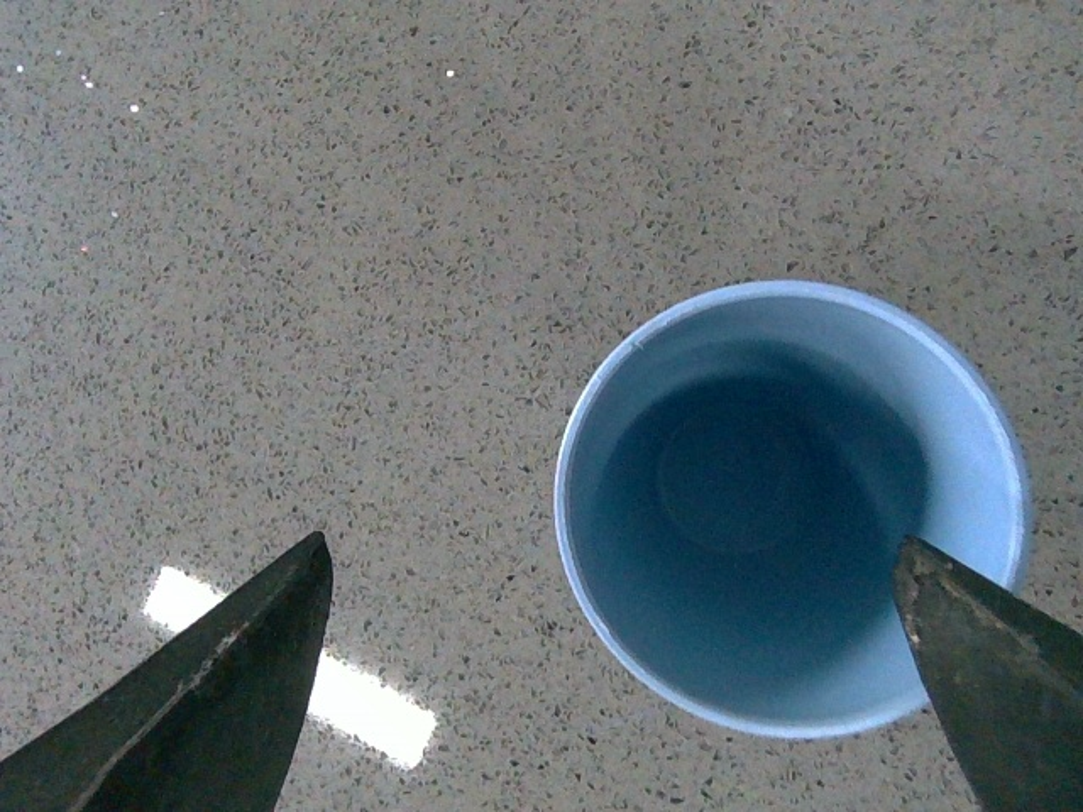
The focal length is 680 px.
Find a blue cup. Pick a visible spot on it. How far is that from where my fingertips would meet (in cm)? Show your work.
Where the fingertips would meet: pixel (600, 558), depth ≈ 10.2 cm
Blue cup: pixel (762, 440), depth ≈ 21.1 cm
Forward = object depth - fingertip depth = 21.1 - 10.2 = 10.9 cm
Right of the fingertips ≈ 6.0 cm
Down from the fingertips ≈ -1.4 cm
Distance = sqrt(forward^2 + right^2 + down^2) = sqrt(10.9^2 + 6.0^2 + (-1.4)^2) = 12.5 cm
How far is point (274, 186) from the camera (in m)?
0.252
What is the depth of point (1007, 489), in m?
0.107
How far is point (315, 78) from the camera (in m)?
0.252
